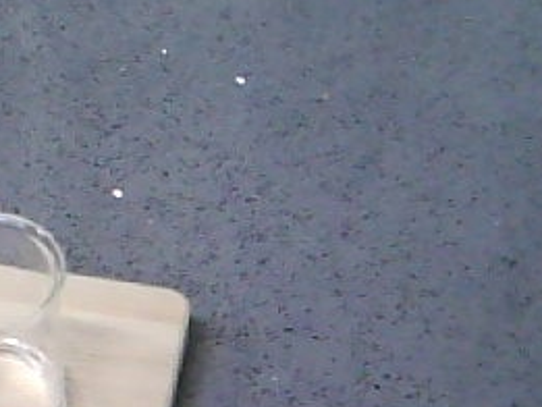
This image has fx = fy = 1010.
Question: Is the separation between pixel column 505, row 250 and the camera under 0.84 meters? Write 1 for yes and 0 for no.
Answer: 1

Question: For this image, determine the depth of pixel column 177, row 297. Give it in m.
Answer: roughly 0.350 meters

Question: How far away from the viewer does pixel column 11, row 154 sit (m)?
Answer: roughly 0.430 meters

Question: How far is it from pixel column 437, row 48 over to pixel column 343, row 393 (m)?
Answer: roughly 0.230 meters

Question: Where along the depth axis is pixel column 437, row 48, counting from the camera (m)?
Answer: roughly 0.524 meters

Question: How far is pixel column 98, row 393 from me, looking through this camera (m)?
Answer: roughly 0.315 meters

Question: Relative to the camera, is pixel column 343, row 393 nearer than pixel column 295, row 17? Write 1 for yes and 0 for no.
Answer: 1

